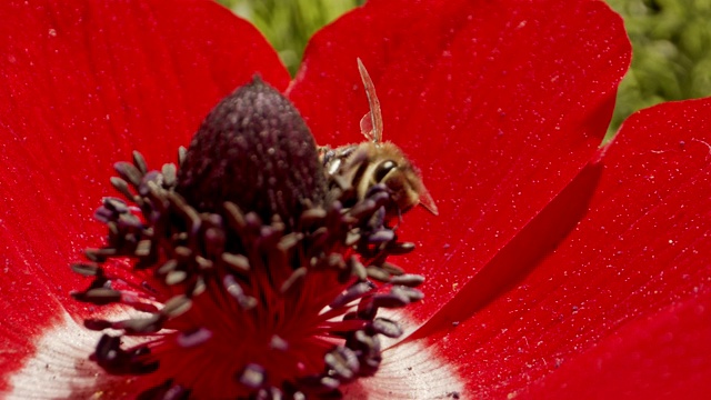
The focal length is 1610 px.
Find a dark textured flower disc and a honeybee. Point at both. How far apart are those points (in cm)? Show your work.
Dark textured flower disc: pixel (253, 157), depth ≈ 11.6 cm
Honeybee: pixel (376, 162), depth ≈ 12.4 cm
Difference in the image plane ≈ 0.9 cm
Depth difference = 12.4 - 11.6 = 0.8 cm
Total distance = √(difference in the image plane² + depth difference²) = √(0.9² + 0.8²) = 1.2 cm
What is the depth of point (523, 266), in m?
0.132
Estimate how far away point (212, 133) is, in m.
0.117
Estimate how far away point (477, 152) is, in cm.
13.8
